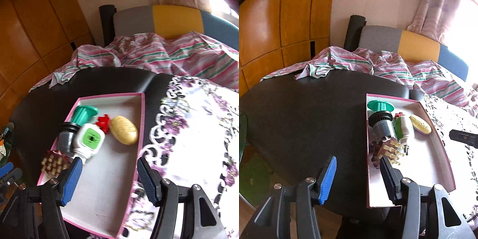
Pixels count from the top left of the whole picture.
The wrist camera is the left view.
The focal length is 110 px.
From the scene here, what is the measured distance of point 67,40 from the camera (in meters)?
0.902

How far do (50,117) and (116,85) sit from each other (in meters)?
0.264

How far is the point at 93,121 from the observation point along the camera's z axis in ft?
0.923

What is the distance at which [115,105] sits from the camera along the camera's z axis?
0.301m

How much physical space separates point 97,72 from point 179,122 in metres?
0.428

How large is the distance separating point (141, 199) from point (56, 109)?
403 mm

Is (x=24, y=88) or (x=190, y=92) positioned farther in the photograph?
(x=24, y=88)

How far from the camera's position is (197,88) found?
28.7 cm

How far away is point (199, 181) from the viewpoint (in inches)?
5.67

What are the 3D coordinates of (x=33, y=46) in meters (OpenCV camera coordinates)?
(-0.739, -0.689, 0.624)

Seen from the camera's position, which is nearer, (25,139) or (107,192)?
(107,192)

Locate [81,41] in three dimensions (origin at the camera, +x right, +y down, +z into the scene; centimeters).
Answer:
(-41.5, -93.6, 105.8)

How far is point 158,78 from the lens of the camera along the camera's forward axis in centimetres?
36.0

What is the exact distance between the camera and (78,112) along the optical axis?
0.265 metres

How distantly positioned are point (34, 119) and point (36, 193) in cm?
46.7

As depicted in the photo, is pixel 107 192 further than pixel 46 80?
No

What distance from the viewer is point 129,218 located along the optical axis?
12.9 cm
